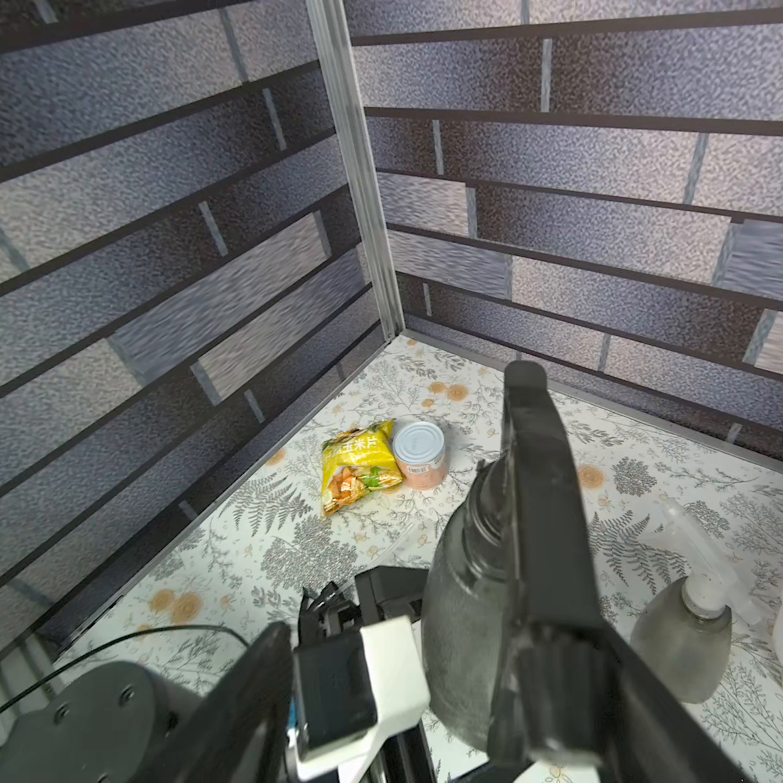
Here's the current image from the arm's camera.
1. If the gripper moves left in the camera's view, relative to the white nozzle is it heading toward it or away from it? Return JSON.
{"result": "away from it"}
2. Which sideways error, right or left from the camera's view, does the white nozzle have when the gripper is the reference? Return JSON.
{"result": "right"}
